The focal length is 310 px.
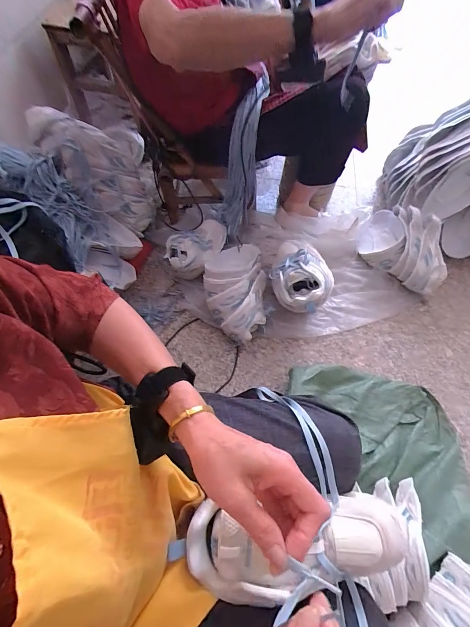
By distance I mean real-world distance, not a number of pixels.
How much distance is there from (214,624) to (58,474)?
23.6cm

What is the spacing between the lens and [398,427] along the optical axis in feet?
2.765

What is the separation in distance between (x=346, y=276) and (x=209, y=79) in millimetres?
696

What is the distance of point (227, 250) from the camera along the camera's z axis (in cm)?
101.3

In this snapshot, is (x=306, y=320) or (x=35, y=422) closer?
(x=35, y=422)

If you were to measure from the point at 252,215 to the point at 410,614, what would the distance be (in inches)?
41.60

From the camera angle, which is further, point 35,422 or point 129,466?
point 129,466

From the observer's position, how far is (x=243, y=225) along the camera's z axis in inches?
42.00

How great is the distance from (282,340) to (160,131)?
674 mm

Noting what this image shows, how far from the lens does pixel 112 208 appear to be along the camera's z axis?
0.897 meters

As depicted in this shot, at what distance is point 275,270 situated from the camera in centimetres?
84.4

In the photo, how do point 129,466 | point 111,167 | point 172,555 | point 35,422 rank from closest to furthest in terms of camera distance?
point 35,422 → point 129,466 → point 172,555 → point 111,167

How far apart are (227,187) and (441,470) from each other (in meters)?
0.980

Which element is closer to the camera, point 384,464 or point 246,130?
point 384,464

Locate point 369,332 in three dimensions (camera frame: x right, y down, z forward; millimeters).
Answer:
(425, 60, 986)

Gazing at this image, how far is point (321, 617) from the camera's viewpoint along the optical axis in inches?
8.84

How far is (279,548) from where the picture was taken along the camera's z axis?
0.244m

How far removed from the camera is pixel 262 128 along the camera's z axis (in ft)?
2.937

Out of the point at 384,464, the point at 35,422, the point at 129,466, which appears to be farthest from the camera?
the point at 384,464

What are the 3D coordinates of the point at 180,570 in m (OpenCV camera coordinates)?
(-0.059, 0.277, 0.337)

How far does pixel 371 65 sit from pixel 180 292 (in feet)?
2.729

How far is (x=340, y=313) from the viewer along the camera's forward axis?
1002mm

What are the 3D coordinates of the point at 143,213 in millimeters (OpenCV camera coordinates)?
(-279, -303, 950)
